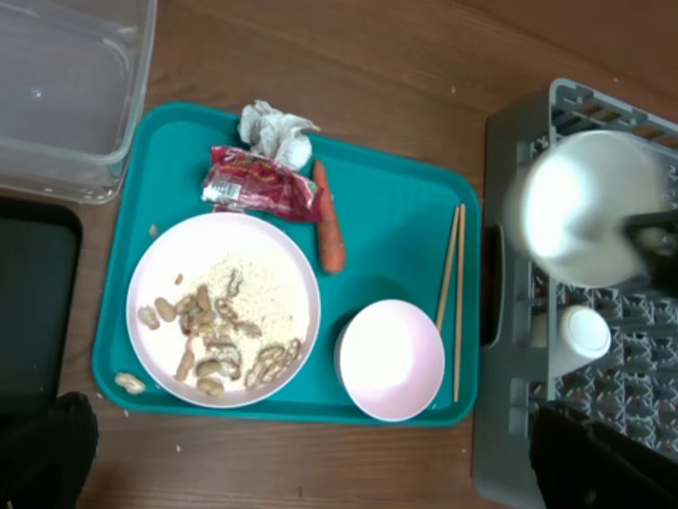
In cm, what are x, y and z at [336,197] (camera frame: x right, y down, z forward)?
(-0.3, -6.5, 52.7)

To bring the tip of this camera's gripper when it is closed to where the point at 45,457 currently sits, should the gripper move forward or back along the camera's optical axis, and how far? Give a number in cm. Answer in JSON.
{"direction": "back", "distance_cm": 1.9}

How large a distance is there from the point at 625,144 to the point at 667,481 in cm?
38.2

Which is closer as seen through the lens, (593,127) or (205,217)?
(205,217)

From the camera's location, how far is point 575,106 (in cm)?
59.6

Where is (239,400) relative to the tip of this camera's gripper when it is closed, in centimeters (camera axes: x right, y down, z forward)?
(-8.9, 10.5, 33.6)

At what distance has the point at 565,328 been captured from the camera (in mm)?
486

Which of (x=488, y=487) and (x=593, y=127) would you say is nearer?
(x=488, y=487)

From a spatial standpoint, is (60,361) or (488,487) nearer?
(60,361)

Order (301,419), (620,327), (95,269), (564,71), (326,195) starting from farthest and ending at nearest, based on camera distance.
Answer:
1. (564,71)
2. (620,327)
3. (326,195)
4. (301,419)
5. (95,269)

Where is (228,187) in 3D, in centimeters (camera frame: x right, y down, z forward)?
(-11.4, -6.9, 46.6)

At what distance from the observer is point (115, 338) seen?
410 millimetres

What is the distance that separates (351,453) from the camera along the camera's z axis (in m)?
0.483

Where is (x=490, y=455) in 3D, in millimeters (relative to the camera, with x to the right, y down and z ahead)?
(170, 226, 521)

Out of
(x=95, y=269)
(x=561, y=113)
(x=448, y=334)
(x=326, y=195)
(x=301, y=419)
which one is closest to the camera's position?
(x=95, y=269)

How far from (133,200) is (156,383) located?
0.579 ft

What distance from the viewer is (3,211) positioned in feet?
1.283

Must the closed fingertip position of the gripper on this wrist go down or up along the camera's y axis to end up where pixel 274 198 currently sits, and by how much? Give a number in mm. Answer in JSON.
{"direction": "up", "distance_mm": 93}

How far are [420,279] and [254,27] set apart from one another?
0.354m

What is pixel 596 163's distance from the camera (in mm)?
392

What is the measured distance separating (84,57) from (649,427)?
820mm

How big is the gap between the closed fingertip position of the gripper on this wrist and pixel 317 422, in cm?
39.5

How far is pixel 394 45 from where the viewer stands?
1.987ft

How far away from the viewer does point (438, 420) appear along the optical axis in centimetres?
51.8

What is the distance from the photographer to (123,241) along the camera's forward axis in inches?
16.58

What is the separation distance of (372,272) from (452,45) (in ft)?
1.159

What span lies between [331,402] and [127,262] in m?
0.250
